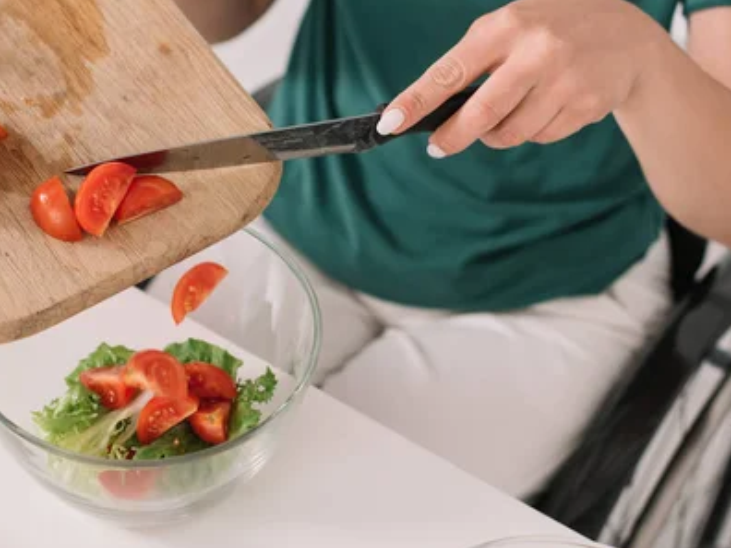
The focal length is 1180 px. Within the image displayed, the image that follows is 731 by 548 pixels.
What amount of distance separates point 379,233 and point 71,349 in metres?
0.54

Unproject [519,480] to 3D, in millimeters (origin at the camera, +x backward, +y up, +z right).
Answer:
(-1328, -231, 171)

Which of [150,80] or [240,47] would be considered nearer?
[150,80]

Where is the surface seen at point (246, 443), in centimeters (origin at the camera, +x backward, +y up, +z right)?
(-87, -13, -9)

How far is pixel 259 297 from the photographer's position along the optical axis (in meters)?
1.07

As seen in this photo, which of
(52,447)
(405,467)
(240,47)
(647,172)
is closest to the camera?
(52,447)

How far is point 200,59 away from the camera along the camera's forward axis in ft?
3.41

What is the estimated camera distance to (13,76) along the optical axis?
1003 mm

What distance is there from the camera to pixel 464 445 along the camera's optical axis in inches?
51.7

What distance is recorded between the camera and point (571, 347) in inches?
55.5

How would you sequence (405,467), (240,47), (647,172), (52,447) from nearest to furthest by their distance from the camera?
(52,447) < (405,467) < (647,172) < (240,47)

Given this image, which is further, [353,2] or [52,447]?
[353,2]

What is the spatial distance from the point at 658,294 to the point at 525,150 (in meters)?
0.27

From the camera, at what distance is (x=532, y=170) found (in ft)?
4.64

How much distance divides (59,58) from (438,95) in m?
0.35

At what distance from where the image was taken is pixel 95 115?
989 mm

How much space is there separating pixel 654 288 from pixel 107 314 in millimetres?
740

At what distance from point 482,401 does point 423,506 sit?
0.40 metres

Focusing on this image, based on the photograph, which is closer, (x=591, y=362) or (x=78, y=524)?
(x=78, y=524)

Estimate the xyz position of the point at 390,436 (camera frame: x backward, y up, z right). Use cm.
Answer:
(-101, -14, 2)

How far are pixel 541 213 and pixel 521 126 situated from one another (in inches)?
18.3

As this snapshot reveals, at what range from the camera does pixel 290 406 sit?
887 mm

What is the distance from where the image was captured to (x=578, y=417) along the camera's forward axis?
137cm
